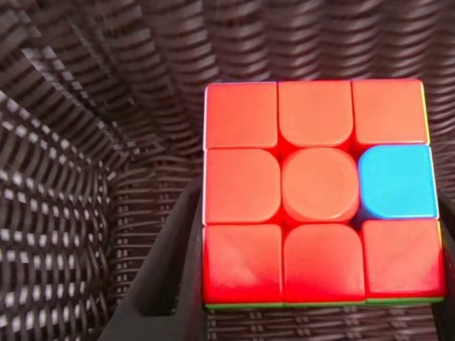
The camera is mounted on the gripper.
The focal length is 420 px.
What distance separates the puzzle cube @ (x=321, y=191) from the camera? Tell me briefly. Answer: Roughly 4.2 in.
Width across the puzzle cube @ (x=321, y=191), please. Tell me briefly. Answer: Approximately 0.8 in.
